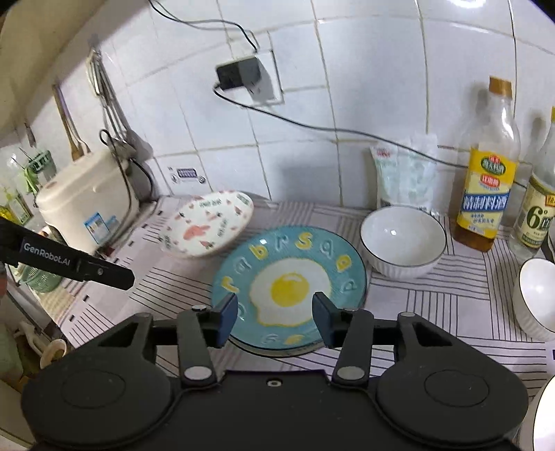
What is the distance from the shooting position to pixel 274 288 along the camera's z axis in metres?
0.344

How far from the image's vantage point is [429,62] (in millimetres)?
251

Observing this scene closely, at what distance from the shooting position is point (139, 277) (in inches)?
17.69

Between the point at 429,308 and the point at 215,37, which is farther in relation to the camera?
the point at 215,37

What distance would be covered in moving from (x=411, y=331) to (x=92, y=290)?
22.47 inches

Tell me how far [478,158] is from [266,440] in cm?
37.9

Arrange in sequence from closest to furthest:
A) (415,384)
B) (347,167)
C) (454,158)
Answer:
1. (415,384)
2. (454,158)
3. (347,167)

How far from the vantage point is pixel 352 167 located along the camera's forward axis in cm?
42.7

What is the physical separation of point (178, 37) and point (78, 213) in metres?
0.426

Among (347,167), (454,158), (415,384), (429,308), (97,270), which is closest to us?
(415,384)

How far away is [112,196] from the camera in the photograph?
0.536 metres

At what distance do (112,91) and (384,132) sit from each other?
2.085 ft

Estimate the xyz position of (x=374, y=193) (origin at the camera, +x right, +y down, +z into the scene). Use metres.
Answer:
(0.185, -0.083, 0.440)

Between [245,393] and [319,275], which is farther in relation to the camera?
[319,275]

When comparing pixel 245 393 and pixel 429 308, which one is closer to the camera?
pixel 245 393

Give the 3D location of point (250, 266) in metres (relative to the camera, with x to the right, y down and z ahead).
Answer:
(-0.031, 0.041, 0.377)

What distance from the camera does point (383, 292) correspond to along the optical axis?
319 millimetres

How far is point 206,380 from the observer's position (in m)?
0.054

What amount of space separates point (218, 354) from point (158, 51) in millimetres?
558

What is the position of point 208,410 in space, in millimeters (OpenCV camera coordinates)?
(-13, 36, 45)

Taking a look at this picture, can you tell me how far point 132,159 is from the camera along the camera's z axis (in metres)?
0.586

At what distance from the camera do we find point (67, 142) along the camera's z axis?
2.337 ft

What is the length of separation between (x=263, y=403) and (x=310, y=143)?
43.5 cm
